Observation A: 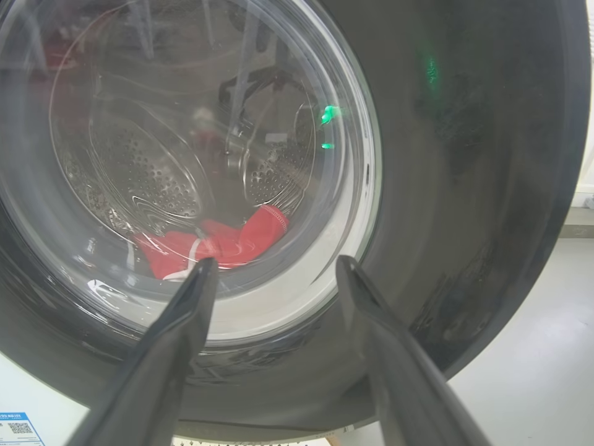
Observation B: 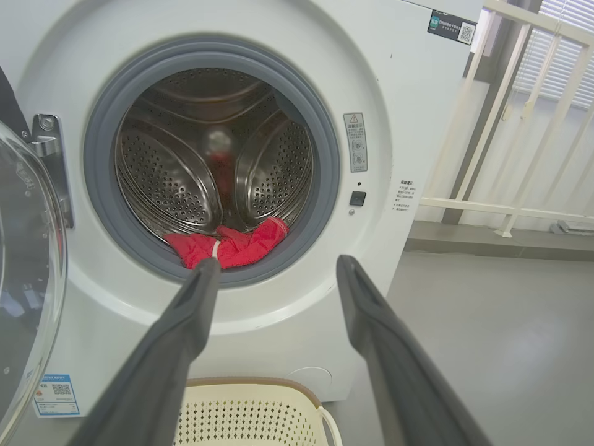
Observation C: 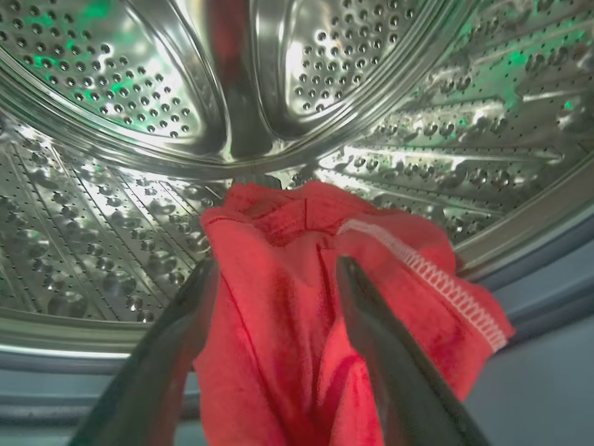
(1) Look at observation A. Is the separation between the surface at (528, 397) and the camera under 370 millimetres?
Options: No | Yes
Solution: No
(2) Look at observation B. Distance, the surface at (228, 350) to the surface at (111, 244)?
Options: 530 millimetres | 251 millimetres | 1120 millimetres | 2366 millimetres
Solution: 251 millimetres
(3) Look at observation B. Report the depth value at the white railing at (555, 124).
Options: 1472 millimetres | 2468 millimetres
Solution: 1472 millimetres
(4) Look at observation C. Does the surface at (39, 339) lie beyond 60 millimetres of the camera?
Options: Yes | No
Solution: Yes
